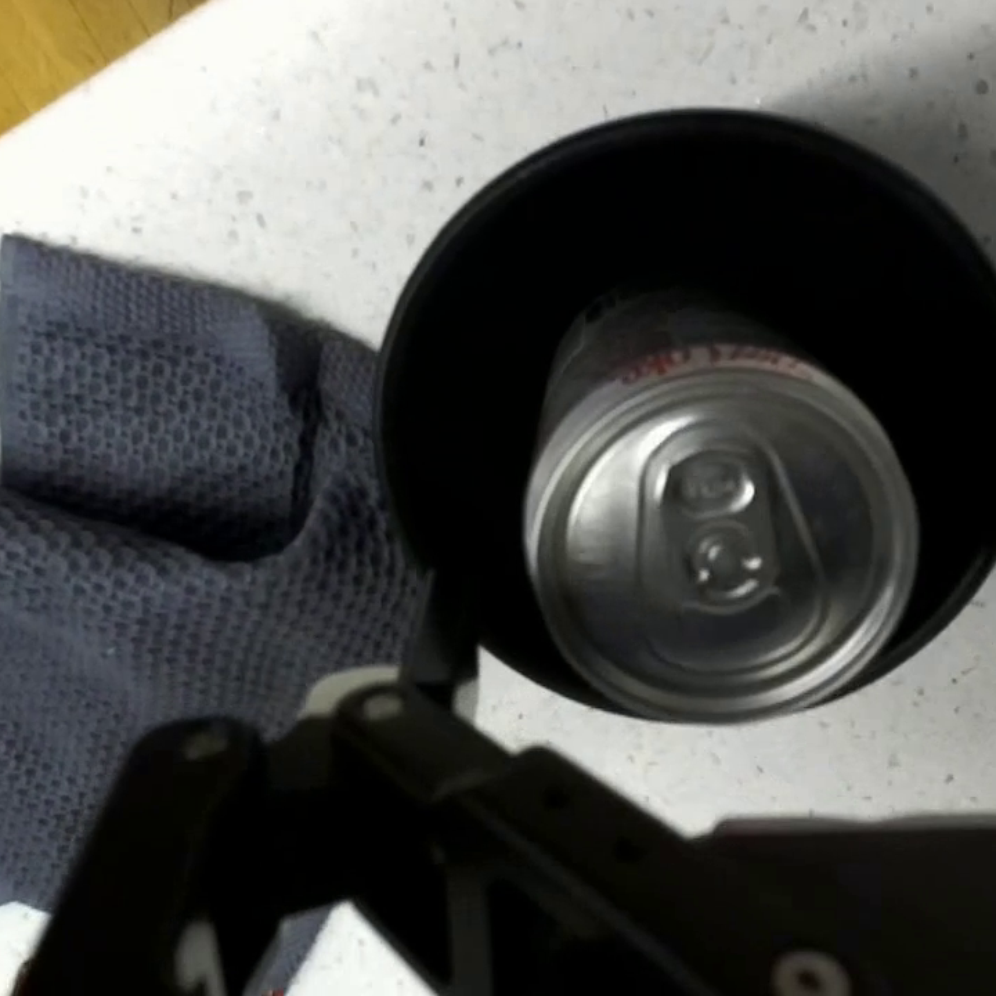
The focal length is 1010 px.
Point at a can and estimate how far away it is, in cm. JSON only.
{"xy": [718, 493], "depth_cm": 13.9}
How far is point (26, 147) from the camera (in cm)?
23.4
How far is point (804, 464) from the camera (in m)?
0.137
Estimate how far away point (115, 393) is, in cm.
25.2
